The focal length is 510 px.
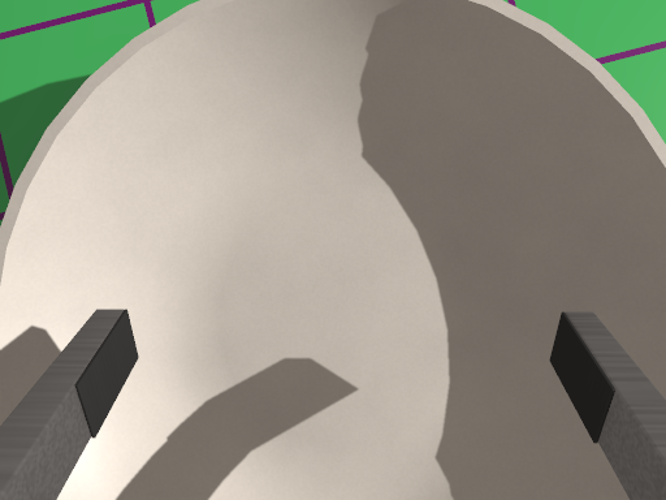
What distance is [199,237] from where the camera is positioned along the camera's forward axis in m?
0.14

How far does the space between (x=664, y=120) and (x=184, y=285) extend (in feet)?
0.48

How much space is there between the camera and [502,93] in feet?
0.43

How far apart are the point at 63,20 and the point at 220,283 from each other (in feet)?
0.30

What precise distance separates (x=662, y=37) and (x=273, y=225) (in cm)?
12.7

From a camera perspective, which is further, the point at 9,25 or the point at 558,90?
the point at 9,25

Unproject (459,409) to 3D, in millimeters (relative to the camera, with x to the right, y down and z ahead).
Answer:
(35, 45, 142)

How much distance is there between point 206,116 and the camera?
135 millimetres

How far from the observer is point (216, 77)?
131 mm

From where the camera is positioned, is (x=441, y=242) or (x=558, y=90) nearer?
(x=558, y=90)

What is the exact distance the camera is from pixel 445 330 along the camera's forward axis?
5.64 inches

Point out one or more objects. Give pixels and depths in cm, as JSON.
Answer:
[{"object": "bowl", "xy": [340, 251], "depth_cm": 14.4}]

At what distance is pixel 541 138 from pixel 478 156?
17mm

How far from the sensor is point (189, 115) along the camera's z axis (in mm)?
133

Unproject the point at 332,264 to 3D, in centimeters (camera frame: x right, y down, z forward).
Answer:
(0.0, 0.4, 14.4)

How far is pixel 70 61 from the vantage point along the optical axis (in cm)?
15.1

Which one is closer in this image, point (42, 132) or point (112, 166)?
point (112, 166)

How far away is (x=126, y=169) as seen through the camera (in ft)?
0.43
